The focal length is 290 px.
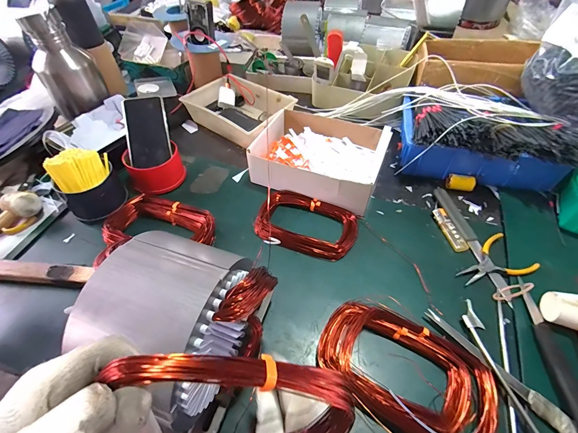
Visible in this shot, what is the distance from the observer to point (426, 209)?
56.0 centimetres

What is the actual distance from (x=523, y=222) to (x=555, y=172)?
11.1 centimetres

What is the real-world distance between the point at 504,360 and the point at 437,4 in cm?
107.6

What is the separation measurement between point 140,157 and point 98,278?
16.43 inches

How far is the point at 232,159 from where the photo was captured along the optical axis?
2.171ft

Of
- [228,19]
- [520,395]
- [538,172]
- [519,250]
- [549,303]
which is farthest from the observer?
[228,19]

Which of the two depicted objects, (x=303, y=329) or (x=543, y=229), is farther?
(x=543, y=229)

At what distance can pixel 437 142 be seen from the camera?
53.8cm

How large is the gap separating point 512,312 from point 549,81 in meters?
0.406

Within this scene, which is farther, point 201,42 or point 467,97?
point 201,42

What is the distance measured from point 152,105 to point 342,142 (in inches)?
15.54

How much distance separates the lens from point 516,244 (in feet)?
1.624

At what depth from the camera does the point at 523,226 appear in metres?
0.524

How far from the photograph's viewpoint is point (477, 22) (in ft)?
3.693

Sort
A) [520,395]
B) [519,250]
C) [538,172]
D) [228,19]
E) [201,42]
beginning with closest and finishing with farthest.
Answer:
[520,395] → [519,250] → [538,172] → [201,42] → [228,19]

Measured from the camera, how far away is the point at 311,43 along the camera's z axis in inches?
31.40

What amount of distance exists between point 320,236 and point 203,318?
31.6 cm

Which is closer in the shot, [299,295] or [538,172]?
[299,295]

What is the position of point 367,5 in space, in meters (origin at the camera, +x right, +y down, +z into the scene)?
(0.315, -0.850, 1.175)

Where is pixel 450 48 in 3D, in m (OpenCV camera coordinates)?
(0.392, -0.410, 0.715)

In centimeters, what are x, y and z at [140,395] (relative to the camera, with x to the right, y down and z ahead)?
(-7.4, 9.0, 14.6)

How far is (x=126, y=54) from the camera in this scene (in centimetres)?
84.3

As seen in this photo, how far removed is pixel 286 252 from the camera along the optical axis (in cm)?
49.1
